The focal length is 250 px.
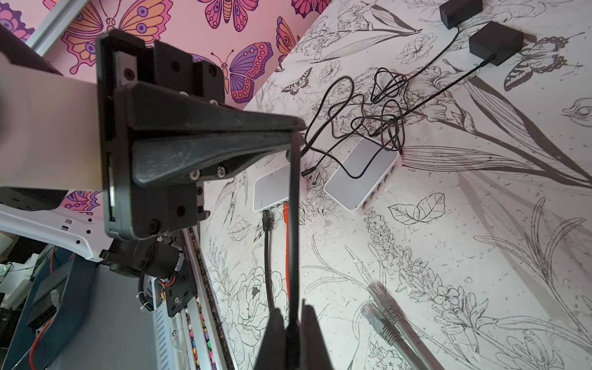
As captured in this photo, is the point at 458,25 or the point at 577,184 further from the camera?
the point at 458,25

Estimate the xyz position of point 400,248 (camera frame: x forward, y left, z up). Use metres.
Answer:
(0.308, -0.125, -0.071)

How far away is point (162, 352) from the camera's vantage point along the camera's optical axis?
445mm

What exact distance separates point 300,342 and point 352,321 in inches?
10.11

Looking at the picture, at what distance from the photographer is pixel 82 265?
69.9 centimetres

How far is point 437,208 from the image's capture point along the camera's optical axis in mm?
304

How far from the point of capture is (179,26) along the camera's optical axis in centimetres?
59.7

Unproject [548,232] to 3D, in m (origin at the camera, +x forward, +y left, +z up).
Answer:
(0.242, -0.236, -0.042)

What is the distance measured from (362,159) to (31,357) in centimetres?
84.4

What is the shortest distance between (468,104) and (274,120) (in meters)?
0.342

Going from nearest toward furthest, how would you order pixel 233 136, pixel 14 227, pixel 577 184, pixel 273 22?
pixel 233 136 → pixel 577 184 → pixel 14 227 → pixel 273 22

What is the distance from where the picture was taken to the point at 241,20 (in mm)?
660

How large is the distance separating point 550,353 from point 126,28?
0.820 m

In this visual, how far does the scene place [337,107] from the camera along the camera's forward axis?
482 millimetres

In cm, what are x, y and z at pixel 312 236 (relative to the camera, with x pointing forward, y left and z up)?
(38.6, -2.5, -7.3)

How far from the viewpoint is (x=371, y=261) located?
32.0 cm

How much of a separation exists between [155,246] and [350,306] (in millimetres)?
382

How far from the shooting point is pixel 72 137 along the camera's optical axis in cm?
10.8

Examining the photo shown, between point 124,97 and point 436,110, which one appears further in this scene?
point 436,110

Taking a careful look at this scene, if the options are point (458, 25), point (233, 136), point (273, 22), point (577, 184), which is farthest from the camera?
point (273, 22)

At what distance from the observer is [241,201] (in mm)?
518

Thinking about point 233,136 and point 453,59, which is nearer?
point 233,136

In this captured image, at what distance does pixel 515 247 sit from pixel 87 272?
94.1 centimetres
